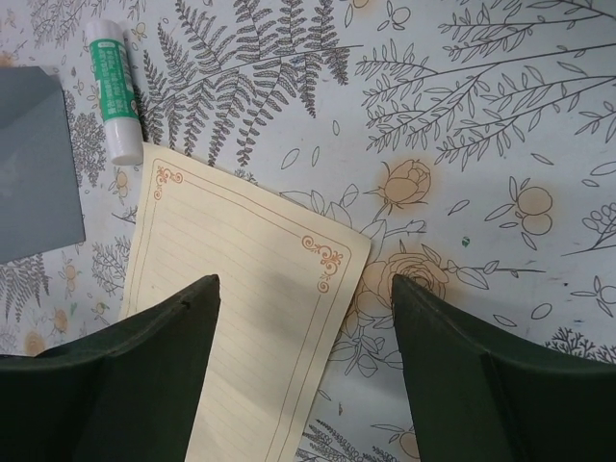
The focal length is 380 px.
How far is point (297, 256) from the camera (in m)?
0.176
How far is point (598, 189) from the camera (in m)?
0.118
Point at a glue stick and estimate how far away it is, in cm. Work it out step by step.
Location: (103, 34)
Edges: (101, 20), (129, 163)
Size in pixels = sqrt((129 - 101)^2 + (163 - 20)^2) = 146 px
True size: about 8.3 cm
Depth = focal length * true size / size in pixels = 380 * 8.3 / 146 = 21.6 cm
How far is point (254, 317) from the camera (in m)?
0.192
